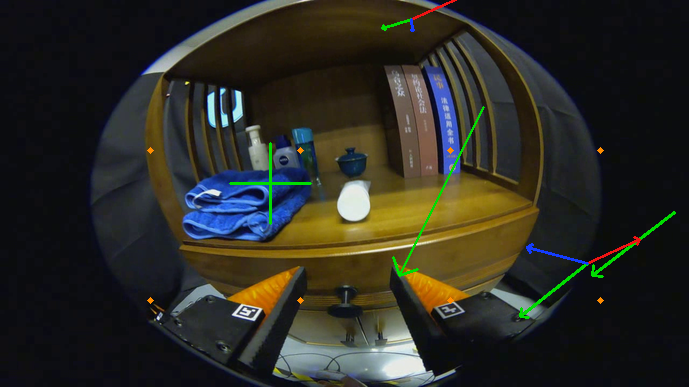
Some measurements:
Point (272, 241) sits 17.3 centimeters from the camera.
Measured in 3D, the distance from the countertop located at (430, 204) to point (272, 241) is 19.2 centimeters.
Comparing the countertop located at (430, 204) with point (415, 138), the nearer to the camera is the countertop located at (430, 204).
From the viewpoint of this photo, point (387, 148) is 44.2 centimeters away.
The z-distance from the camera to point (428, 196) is 22.5 centimeters.
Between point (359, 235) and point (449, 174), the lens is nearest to point (359, 235).
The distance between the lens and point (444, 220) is 16.1 centimeters.
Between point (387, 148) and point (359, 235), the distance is 35.2 centimeters.
